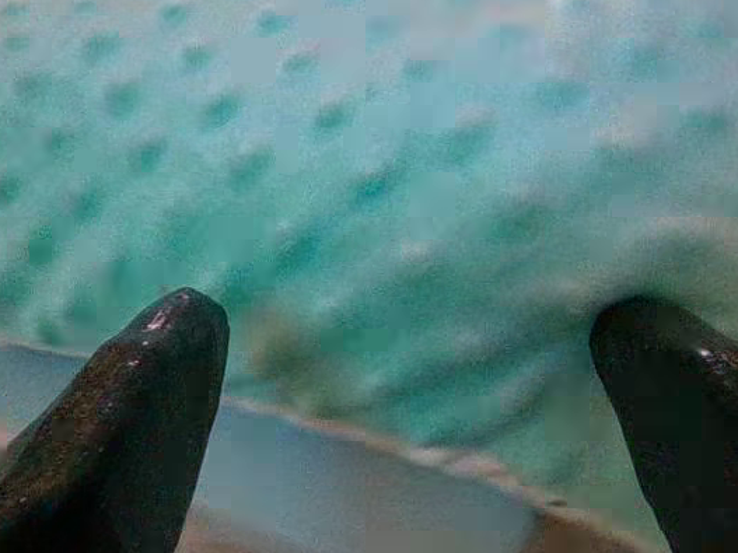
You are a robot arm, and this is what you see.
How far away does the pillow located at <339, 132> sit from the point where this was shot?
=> ~10.9 cm
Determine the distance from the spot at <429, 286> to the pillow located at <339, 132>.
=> ~3.5 cm
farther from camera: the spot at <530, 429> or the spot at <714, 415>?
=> the spot at <530, 429>
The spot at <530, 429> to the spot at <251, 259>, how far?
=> ~6.1 cm
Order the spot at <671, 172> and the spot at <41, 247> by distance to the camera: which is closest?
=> the spot at <671, 172>
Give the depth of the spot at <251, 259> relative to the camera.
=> ~11.0 cm
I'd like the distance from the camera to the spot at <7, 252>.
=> ~12.8 cm
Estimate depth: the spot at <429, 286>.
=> ~10.0 cm
